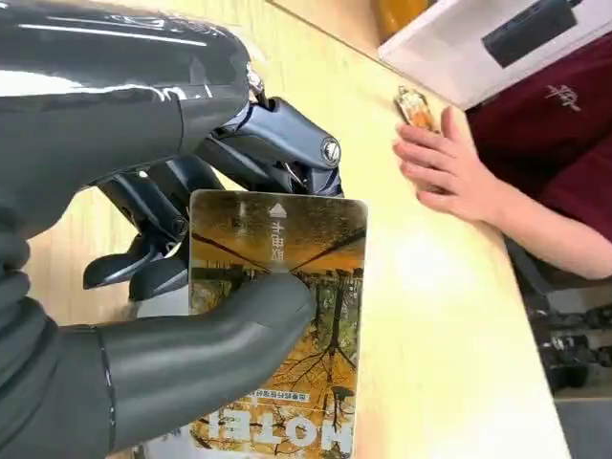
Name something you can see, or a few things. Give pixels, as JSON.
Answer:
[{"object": "card", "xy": [336, 330]}]

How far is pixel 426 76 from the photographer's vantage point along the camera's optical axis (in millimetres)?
514

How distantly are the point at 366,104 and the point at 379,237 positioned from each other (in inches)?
6.05

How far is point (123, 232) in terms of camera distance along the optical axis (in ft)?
0.700

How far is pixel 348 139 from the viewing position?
38.3cm

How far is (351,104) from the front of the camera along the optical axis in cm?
40.7

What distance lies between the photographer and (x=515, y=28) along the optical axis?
1.222ft

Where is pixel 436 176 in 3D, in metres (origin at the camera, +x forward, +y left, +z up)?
(0.442, -0.141, 0.058)

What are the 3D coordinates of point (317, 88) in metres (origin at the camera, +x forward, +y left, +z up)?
(0.376, -0.011, 0.129)

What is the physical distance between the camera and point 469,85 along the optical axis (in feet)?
1.773

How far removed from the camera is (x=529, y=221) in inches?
19.09

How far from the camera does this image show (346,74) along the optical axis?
0.421 m

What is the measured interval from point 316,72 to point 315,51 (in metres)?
0.028
